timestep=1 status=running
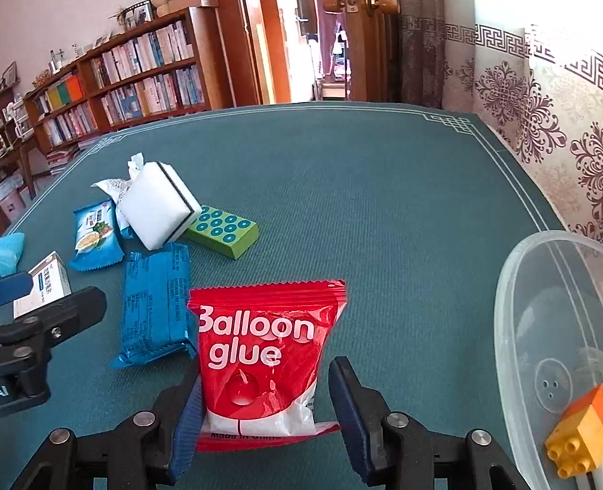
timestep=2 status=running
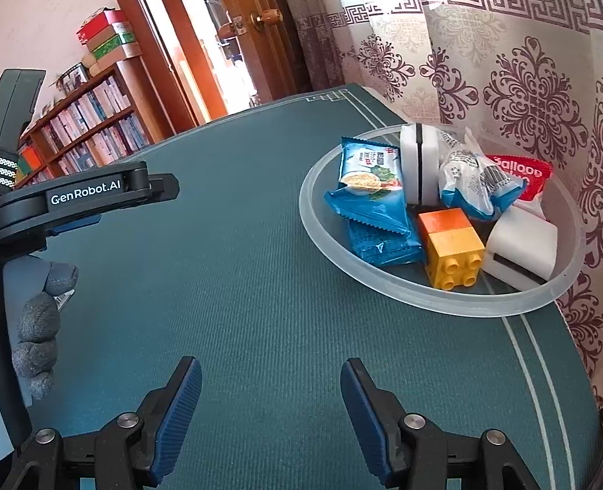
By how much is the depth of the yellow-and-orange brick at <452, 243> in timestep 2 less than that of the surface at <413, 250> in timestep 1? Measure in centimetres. 4.9
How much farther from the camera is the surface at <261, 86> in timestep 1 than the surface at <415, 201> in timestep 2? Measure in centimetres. 119.6
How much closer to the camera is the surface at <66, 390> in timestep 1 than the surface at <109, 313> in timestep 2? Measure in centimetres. 9.0
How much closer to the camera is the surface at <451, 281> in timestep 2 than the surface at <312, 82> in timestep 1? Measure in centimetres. 278.9
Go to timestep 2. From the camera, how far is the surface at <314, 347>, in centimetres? 16.3
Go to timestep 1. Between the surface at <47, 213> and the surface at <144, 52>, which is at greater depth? surface at <144, 52>
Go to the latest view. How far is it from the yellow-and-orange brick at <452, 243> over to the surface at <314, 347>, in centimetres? 10.1
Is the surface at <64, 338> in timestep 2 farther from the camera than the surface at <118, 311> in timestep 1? yes
